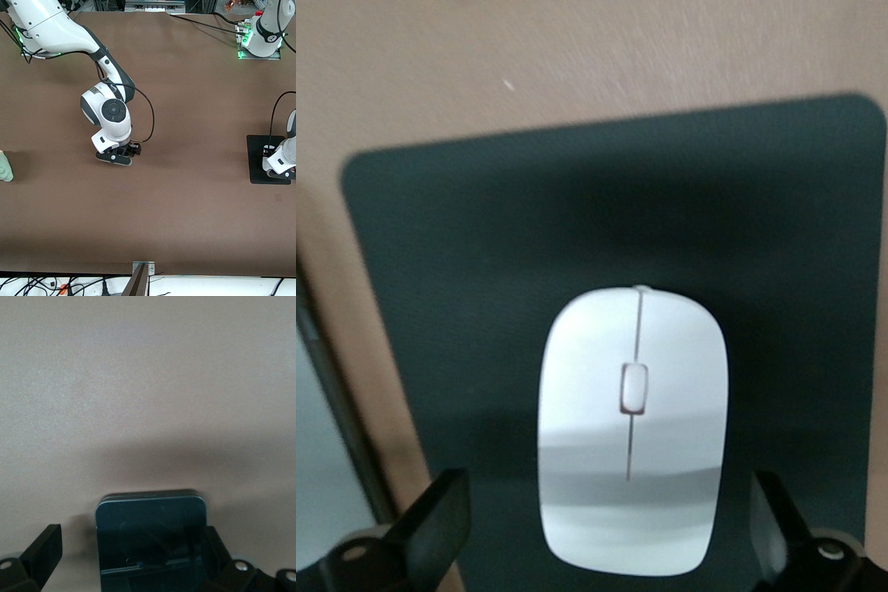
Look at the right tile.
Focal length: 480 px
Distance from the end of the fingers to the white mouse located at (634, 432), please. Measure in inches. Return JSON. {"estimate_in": 1.0}
